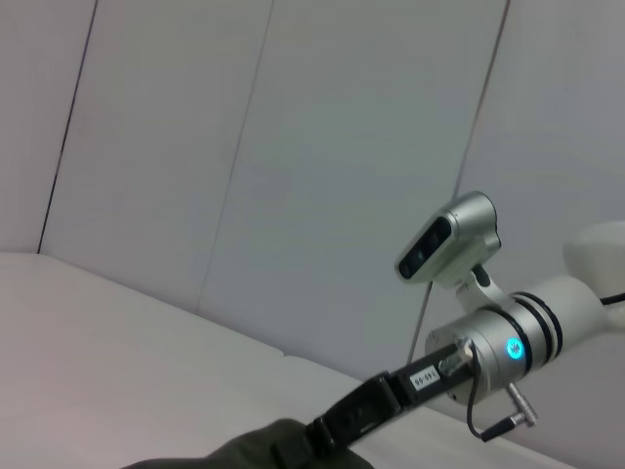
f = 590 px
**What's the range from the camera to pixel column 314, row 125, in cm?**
95.3cm from the camera.

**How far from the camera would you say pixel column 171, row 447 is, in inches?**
Around 20.4in.

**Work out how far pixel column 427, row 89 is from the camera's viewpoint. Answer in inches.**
34.7in, roughly.

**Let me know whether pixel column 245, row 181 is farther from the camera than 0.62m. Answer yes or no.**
Yes

